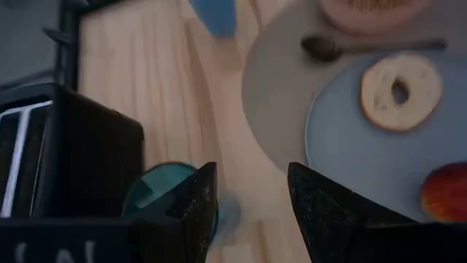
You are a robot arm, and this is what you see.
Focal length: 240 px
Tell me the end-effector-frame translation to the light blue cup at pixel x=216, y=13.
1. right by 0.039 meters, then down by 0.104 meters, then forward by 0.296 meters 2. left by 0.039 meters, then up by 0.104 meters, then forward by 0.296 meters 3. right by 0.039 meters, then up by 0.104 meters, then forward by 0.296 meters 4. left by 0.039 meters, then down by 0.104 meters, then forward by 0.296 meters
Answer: 2.
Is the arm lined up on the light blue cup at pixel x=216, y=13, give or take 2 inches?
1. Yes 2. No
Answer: 2.
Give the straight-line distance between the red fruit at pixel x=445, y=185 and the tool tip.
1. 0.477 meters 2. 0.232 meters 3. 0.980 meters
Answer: 2.
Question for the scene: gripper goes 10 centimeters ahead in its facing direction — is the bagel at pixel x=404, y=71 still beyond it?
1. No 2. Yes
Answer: 2.
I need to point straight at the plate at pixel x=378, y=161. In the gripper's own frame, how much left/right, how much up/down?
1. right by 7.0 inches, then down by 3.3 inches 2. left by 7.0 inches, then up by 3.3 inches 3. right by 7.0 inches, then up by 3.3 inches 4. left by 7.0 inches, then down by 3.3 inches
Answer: 1.
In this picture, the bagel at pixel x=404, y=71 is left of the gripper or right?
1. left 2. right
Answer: 2.
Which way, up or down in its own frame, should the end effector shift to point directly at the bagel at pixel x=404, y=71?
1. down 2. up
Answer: 2.
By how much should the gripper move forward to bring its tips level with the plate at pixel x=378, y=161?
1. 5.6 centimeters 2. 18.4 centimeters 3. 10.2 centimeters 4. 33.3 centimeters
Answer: 2.
